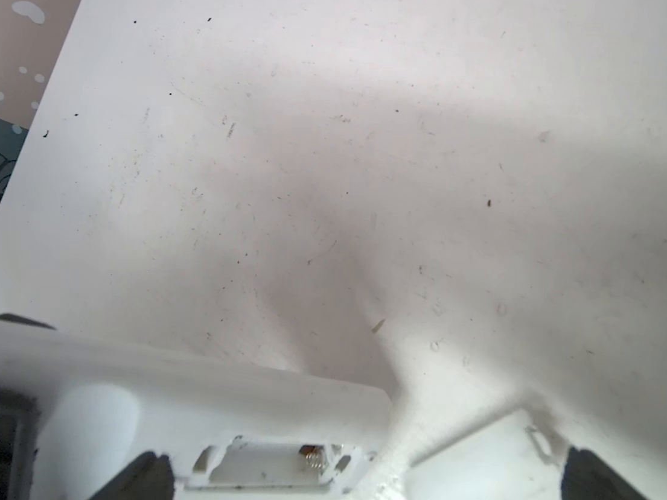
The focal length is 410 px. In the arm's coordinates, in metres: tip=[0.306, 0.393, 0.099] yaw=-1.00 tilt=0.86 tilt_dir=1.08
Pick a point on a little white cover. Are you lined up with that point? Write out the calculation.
Little white cover: at (472, 477)
Where the gripper would land if lowered straight down: (465, 419)
Error right in the image ≈ 0.001 m
Error up in the image ≈ -0.020 m
Image right, in the arm's axes = (cos(yaw), sin(yaw)) = (cos(-1.00), sin(-1.00)) = (0.540, -0.841)
Image up, in the arm's axes = (-sin(yaw), cos(yaw)) = (0.841, 0.540)
Move = error right * image right + error up * image up = 0.001 * (0.540, -0.841) + (-0.020) * (0.841, 0.540) = (-0.016, -0.012) m
Target = tip + move = (0.306, 0.393) + (-0.016, -0.012) = (0.290, 0.381) m
Distance to move = sqrt((-0.016)^2 + (-0.012)^2) = 0.02000 m
Lined up (within 0.02 m)? 0.02000 >= 0.02, so no
